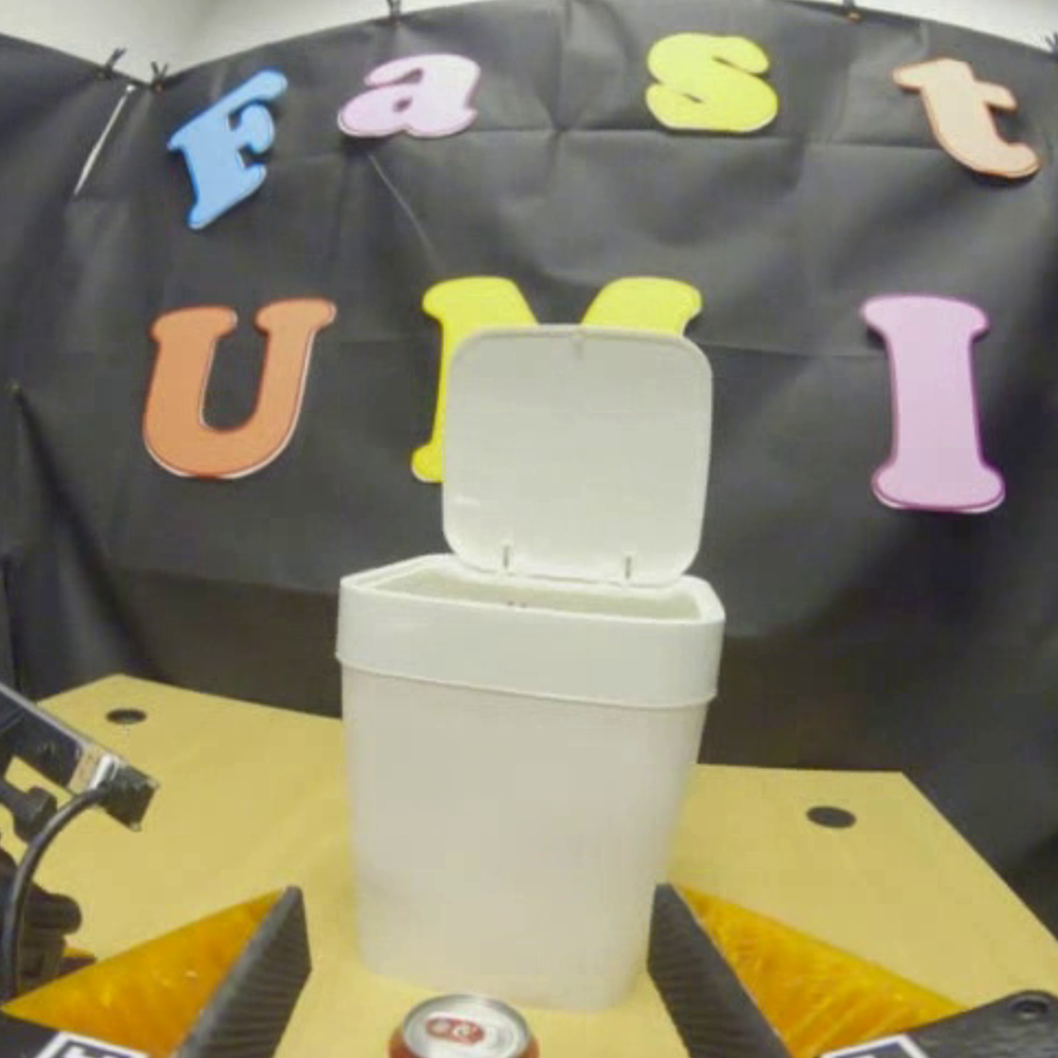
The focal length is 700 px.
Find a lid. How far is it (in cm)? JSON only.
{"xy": [582, 402], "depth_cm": 48.8}
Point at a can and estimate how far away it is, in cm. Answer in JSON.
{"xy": [466, 1050], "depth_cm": 23.2}
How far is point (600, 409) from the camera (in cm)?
48.6
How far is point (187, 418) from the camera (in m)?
0.956
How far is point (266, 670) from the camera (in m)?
0.969
